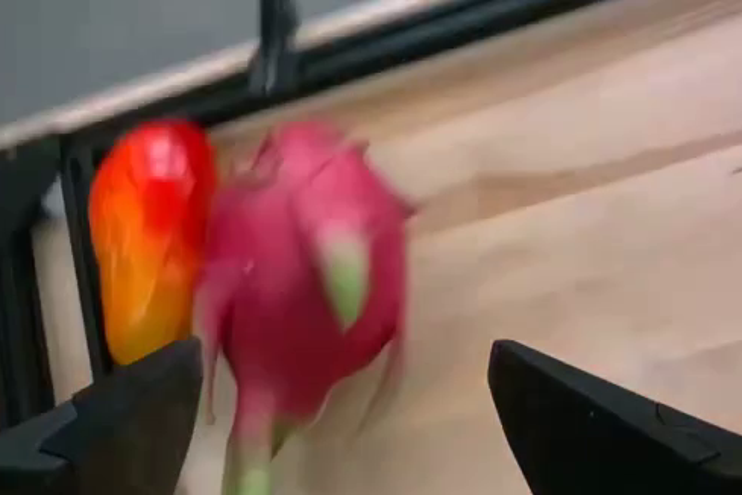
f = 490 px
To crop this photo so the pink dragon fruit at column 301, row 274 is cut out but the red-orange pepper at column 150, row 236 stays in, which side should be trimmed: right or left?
Right
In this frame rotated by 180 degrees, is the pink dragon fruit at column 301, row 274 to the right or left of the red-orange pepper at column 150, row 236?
Left
